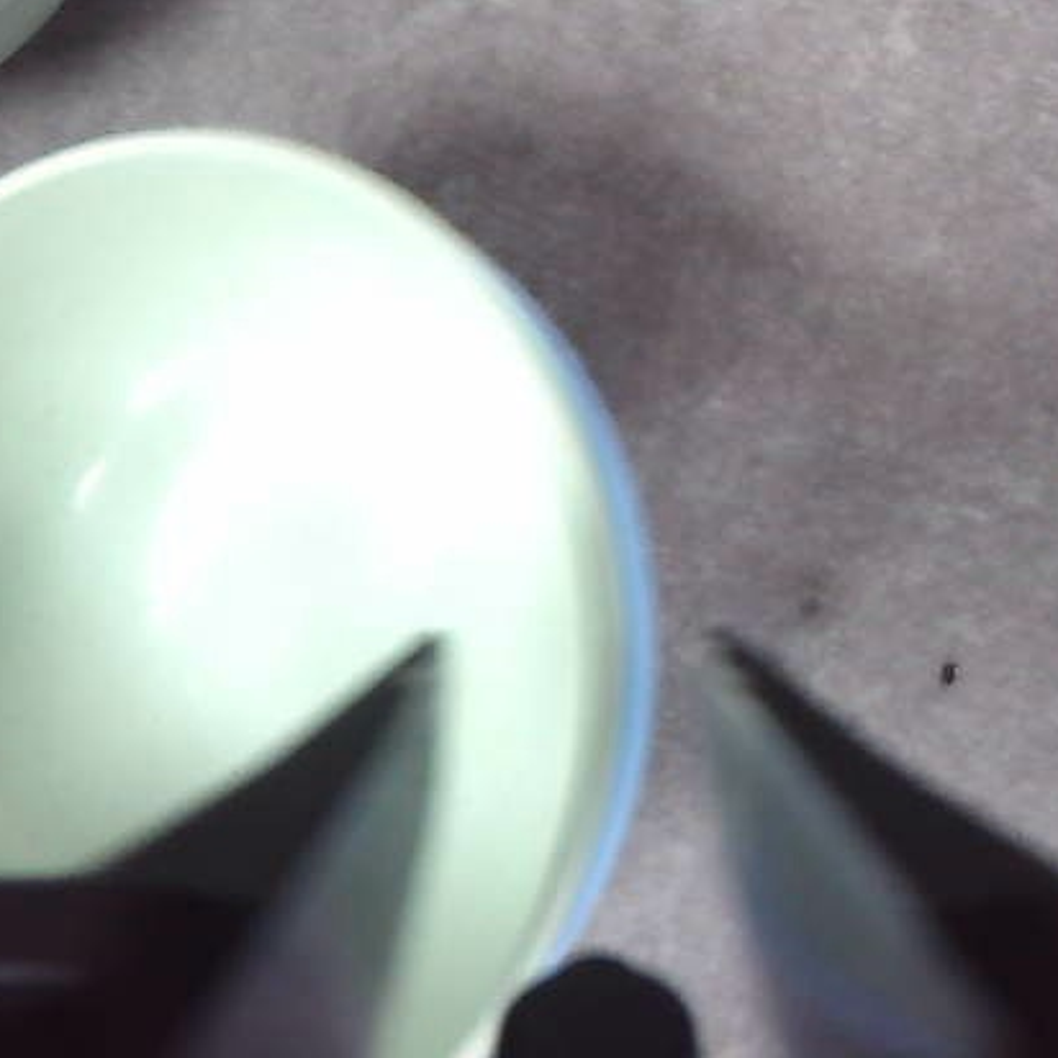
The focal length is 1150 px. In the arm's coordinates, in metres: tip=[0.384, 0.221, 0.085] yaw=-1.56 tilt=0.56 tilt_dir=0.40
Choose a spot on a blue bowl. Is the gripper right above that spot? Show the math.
Blue bowl: at (638, 573)
Going straight down, the gripper lands at: (622, 653)
Gap right in the picture: about 0.002 m
Gap up in the picture: about 0.011 m
Picture right, in the arm's axes = (cos(yaw), sin(yaw)) = (cos(-1.56), sin(-1.56)) = (0.011, -1.000)
Picture up, in the arm's axes = (-sin(yaw), cos(yaw)) = (1.000, 0.011)
Move = gap right * picture right + gap up * picture up = 0.002 * (0.011, -1.000) + 0.011 * (1.000, 0.011) = (0.011, -0.002) m
New position = tip + move = (0.384, 0.221) + (0.011, -0.002) = (0.395, 0.219) m
Distance to move = sqrt(0.011^2 + (-0.002)^2) = 0.011 m
Lined up (within 0.02 m)? 0.011 < 0.02, so yes
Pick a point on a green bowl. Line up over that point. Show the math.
Green bowl: at (170, 545)
Going straight down, the gripper lands at: (622, 653)
Gap right in the picture: about -0.092 m
Gap up in the picture: about 0.017 m
Picture right, in the arm's axes = (cos(yaw), sin(yaw)) = (cos(-1.56), sin(-1.56)) = (0.011, -1.000)
Picture up, in the arm's axes = (-sin(yaw), cos(yaw)) = (1.000, 0.011)
Move = gap right * picture right + gap up * picture up = -0.092 * (0.011, -1.000) + 0.017 * (1.000, 0.011) = (0.016, 0.092) m
New position = tip + move = (0.384, 0.221) + (0.016, 0.092) = (0.400, 0.313) m
Distance to move = sqrt(0.016^2 + 0.092^2) = 0.093 m
Already lined up (within 0.02 m)? 0.093 >= 0.02, so no
